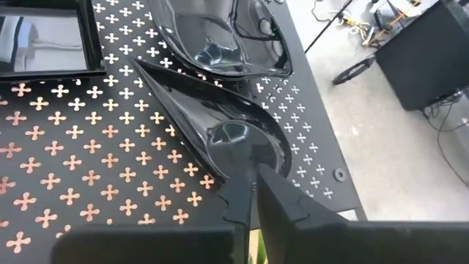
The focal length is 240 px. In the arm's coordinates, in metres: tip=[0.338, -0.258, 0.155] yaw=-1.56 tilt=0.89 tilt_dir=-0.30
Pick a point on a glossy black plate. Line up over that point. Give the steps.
Glossy black plate: at (49, 39)
Going straight down, the gripper lands at: (233, 189)
Gap right in the image ≈ -0.109 m
Gap up in the image ≈ 0.072 m
Image right, in the arm's axes = (cos(yaw), sin(yaw)) = (cos(-1.56), sin(-1.56)) = (0.011, -1.000)
Image up, in the arm's axes = (-sin(yaw), cos(yaw)) = (1.000, 0.011)
Move = gap right · image right + gap up · image up = -0.109 · (0.011, -1.000) + 0.072 · (1.000, 0.011) = (0.071, 0.110) m
Goal = tip + move = (0.338, -0.258) + (0.071, 0.110) = (0.409, -0.148) m
Distance to move = √(0.071² + 0.110²) = 0.131 m
Lined up before moving (within 0.02 m)? 0.131 ≥ 0.02, so no
